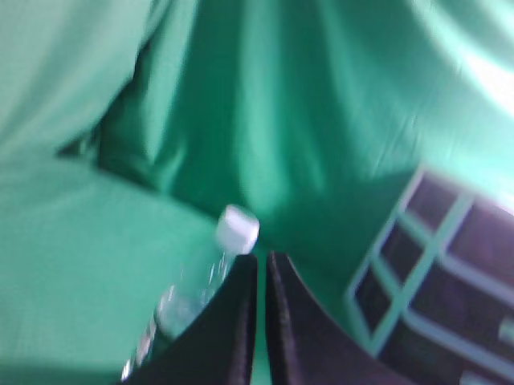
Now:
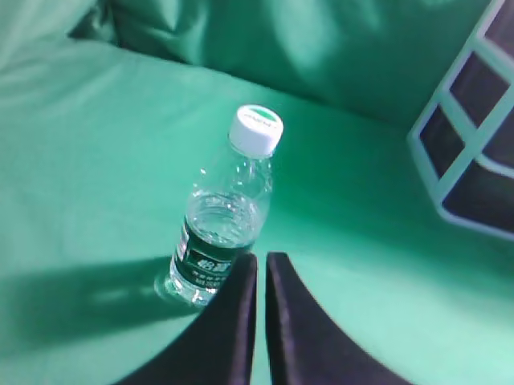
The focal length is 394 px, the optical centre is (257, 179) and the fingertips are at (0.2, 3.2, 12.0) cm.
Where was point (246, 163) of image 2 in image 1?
[221, 260]
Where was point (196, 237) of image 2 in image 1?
[162, 334]
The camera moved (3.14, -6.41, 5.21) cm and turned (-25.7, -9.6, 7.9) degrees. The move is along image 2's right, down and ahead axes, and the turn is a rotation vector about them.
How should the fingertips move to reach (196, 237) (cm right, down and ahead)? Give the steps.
Same point in image 1: (162, 334)
Lens distortion: small
With the camera's turn undone = (162, 334) rotated by (25.7, 9.6, -7.9) degrees = (243, 155)
Parallax in y = 155 - 237 = -82 px
Pixels from centre = 155 - 179 = -24 px
Depth = (focal length * move down - pixels from centre * move ahead) / parallax = (394 * (-6.41) - (-24) * 5.21) / (-82) = (-2525.54 - (-125.04)) / (-82) = -2400.5 / (-82) = 29.3 cm
Right of the camera = (x - centre x) * depth / focal length = (196 - 257) * 29.3 / 394 = -4.5 cm
Down from the camera = (y - centre y) * depth / focal length = (237 - 179) * 29.3 / 394 = 4.3 cm
Offset = (right, down, depth) - fingertips = (-4.5, 4.3, 29.3) - (0.2, 3.2, 12.0) = (-4.7, 1.1, 17.3) cm
Between the fingers? no
